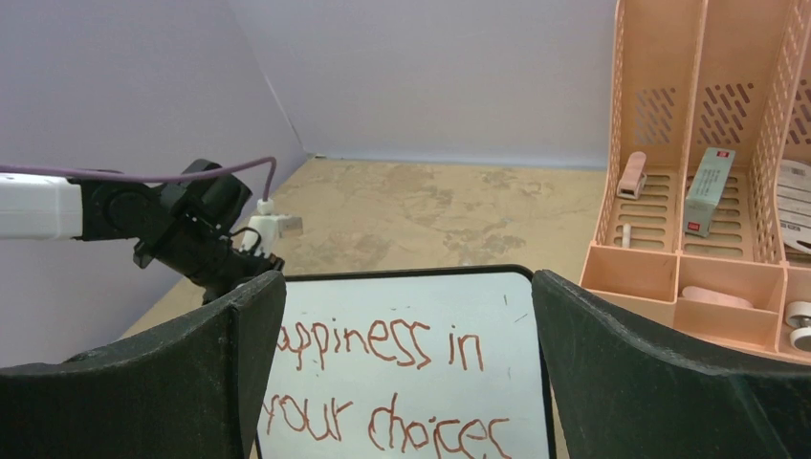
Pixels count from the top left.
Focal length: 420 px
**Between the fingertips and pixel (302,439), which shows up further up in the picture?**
the fingertips

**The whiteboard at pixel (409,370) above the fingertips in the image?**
no

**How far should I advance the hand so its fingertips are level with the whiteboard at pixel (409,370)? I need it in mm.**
48

